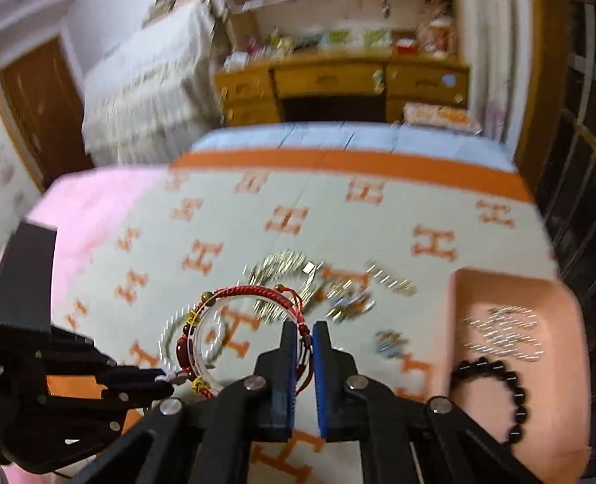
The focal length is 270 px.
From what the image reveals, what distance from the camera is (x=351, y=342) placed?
207mm

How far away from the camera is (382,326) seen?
212 mm

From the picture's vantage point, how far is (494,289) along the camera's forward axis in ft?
0.595

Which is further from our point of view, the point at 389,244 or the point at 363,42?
the point at 363,42

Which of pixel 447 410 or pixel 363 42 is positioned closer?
pixel 447 410

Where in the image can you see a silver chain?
(503, 334)

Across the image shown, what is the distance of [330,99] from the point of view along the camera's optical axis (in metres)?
1.108

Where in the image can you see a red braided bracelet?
[252, 290]

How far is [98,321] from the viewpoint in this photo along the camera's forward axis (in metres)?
0.271

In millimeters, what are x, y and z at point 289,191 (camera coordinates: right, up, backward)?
(-12, 69, -371)

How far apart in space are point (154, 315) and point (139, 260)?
11.2 centimetres

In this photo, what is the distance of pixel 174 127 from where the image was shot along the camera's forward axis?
133.7 centimetres

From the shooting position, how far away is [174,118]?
1.297 metres

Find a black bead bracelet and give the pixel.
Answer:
(520, 394)

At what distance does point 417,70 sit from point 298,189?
2.829ft

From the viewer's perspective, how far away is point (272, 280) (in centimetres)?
26.8

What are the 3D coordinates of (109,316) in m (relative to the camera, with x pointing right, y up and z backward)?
(-0.240, -0.090, -0.274)

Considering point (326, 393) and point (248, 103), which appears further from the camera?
point (248, 103)

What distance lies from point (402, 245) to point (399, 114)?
0.935 m

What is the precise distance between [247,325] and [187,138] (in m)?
1.431

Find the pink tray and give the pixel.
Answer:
(570, 308)
